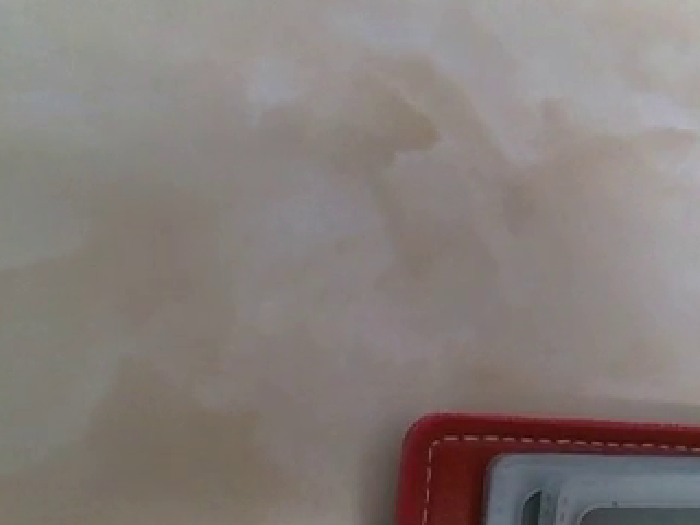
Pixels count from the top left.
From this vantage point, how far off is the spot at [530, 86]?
From where the picture was taken, the spot at [530, 86] is about 5.0 in away.

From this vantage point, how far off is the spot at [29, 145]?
From where the picture was taken, the spot at [29, 145] is about 4.4 in away.

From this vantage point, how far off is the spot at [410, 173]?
From where the picture was taken, the spot at [410, 173] is about 4.8 in away.

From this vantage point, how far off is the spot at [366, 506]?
From where the picture was taken, the spot at [366, 506] is about 4.7 in away.

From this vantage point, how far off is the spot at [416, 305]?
From where the picture was taken, the spot at [416, 305] is about 4.8 in away.

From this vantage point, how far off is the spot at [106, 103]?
From where the picture was taken, the spot at [106, 103] is about 4.5 in away.

